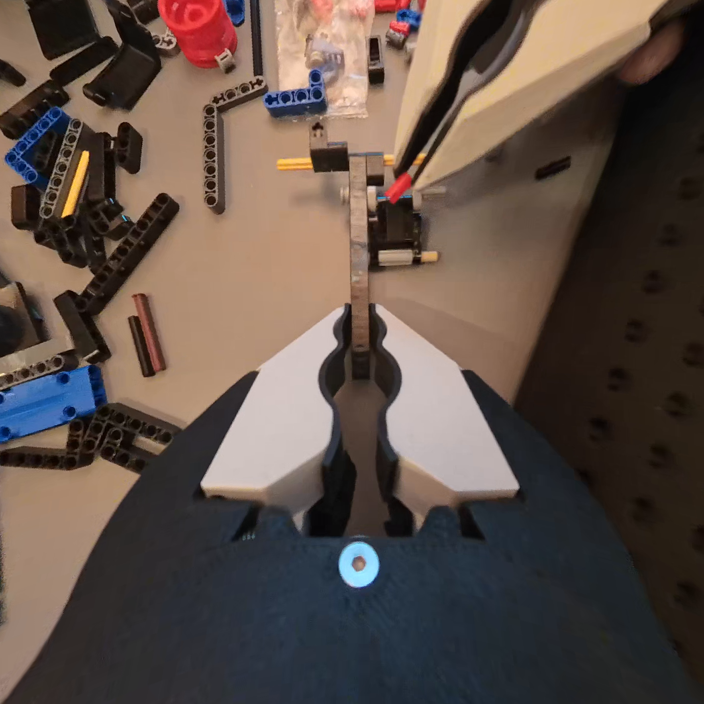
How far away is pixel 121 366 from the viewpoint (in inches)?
6.43

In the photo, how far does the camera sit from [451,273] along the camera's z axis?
0.153 metres

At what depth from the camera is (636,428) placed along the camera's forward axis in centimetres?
12.3

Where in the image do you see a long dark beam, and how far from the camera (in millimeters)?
(360, 245), 139 millimeters

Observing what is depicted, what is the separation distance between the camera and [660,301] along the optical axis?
0.125m

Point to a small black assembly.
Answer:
[395, 224]

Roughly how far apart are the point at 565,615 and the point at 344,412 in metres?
0.114

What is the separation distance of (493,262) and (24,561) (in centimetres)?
26.3

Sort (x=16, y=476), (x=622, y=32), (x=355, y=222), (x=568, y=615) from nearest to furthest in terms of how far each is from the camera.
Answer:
(x=568, y=615), (x=622, y=32), (x=355, y=222), (x=16, y=476)

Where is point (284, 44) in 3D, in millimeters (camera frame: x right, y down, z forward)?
(-35, -161, 164)

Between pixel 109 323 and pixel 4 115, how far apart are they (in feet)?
0.413

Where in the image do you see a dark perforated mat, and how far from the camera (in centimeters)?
[662, 332], 12.4 centimeters

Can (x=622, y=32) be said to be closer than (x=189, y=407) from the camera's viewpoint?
Yes

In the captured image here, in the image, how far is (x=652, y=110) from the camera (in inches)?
5.42

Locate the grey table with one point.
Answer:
[248,282]

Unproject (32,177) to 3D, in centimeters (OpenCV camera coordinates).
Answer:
(-16.5, -9.1, 16.9)

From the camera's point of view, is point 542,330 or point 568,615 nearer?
point 568,615

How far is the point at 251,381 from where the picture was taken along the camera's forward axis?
9.2cm

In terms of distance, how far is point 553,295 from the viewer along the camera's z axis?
14.8 cm

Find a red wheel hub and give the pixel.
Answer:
[196, 21]

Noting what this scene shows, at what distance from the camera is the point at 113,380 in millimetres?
163

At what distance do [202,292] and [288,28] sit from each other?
145mm
